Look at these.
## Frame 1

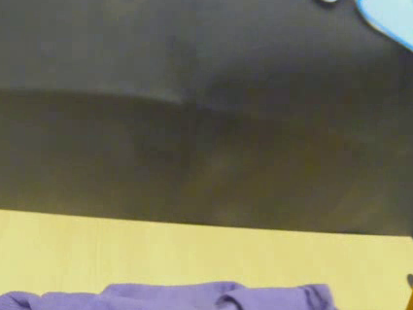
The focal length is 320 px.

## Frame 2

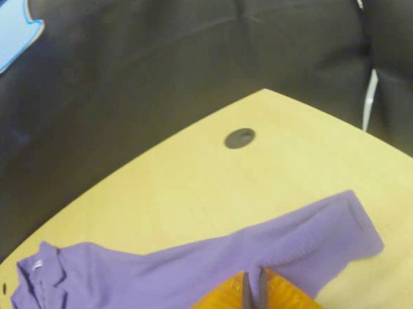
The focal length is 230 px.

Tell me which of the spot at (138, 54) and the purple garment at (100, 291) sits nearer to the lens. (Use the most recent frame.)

the purple garment at (100, 291)

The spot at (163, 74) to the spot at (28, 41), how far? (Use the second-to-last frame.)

0.159 meters

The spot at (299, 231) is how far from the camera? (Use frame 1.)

0.511 meters

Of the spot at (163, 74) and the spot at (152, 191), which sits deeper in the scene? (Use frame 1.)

the spot at (152, 191)

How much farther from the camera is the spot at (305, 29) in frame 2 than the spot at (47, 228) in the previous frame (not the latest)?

0.065 meters

